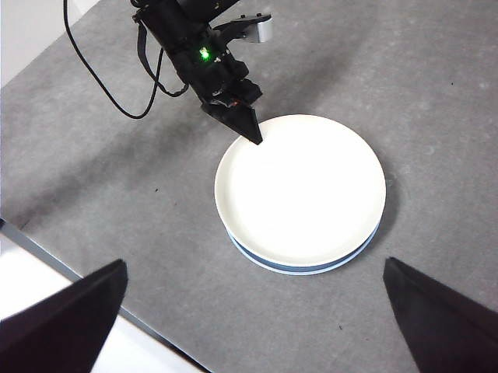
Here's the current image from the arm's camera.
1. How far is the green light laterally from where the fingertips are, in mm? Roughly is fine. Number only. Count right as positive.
-57
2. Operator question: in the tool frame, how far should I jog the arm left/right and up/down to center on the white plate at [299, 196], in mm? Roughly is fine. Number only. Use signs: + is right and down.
+56, +101
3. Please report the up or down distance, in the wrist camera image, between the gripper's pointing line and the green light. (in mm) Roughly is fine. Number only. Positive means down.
-67
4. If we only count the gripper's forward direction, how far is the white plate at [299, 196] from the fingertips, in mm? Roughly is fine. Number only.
302
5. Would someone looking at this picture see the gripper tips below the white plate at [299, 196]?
yes
